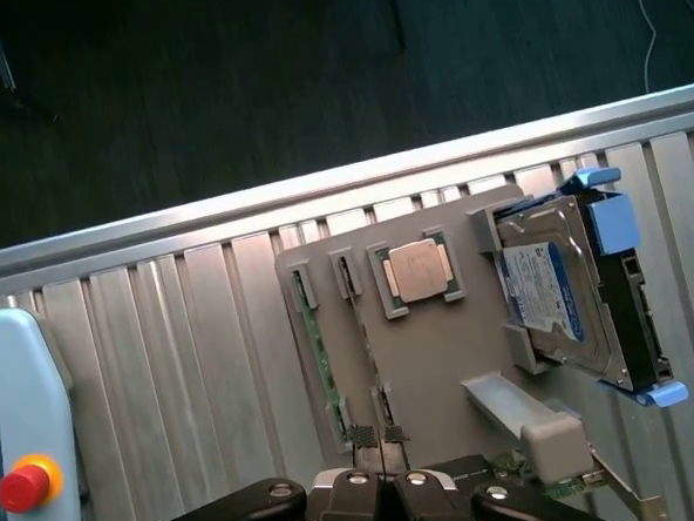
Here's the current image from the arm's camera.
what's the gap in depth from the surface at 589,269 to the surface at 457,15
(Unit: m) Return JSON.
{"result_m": 1.04}
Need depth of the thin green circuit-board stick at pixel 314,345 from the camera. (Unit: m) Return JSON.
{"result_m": 0.35}
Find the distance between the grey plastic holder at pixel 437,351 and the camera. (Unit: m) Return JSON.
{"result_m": 0.37}
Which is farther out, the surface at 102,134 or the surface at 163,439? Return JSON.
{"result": "surface at 102,134"}
